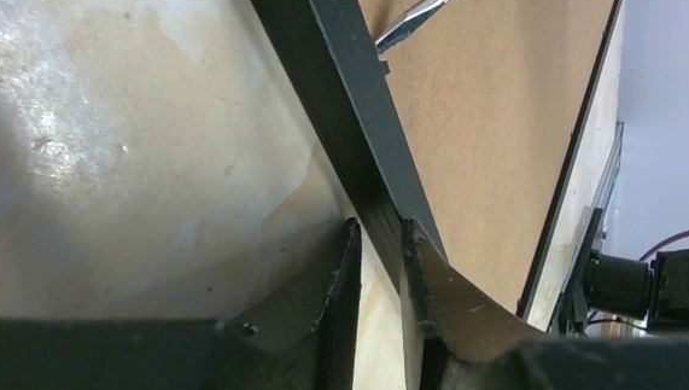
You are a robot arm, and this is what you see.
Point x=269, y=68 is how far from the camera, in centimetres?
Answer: That's 11.6 cm.
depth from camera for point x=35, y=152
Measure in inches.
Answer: Maybe 3.1 in.
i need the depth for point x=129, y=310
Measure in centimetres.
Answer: I'd estimate 9.7 cm.
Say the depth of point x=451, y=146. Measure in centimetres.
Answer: Estimated at 20.7 cm.
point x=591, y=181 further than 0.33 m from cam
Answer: yes
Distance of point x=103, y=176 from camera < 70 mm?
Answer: no
